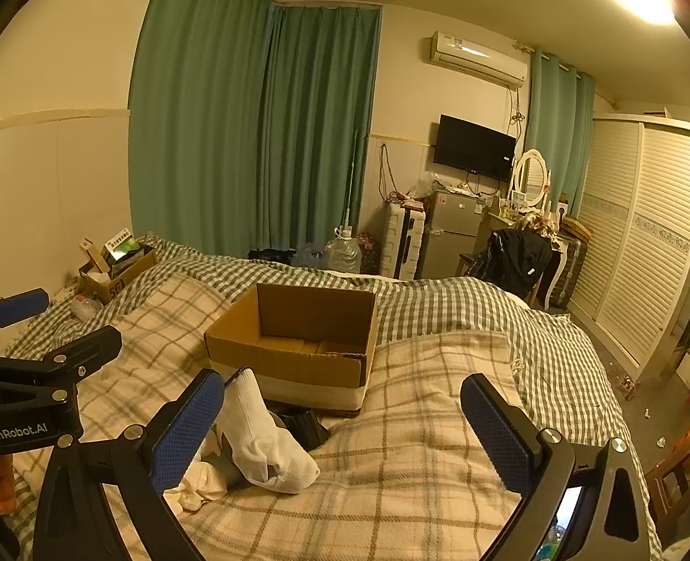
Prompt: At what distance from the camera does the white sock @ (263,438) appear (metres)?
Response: 0.21 m

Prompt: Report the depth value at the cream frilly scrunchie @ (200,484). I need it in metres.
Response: 0.19 m

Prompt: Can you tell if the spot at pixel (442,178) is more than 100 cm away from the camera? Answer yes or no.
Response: yes

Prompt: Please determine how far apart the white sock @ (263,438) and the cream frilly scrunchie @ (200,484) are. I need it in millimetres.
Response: 83 mm

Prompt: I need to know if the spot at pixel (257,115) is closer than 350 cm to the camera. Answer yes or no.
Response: yes

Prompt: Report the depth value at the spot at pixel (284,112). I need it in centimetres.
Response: 216 cm

